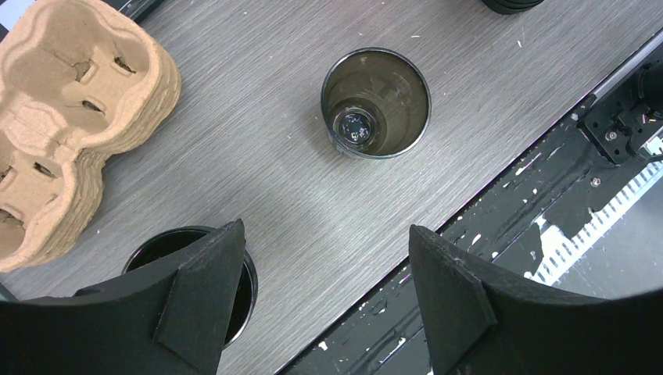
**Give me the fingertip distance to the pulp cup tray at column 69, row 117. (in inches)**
9.2

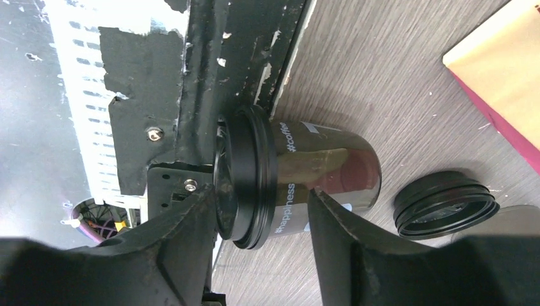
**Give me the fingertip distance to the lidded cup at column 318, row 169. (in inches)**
1.4

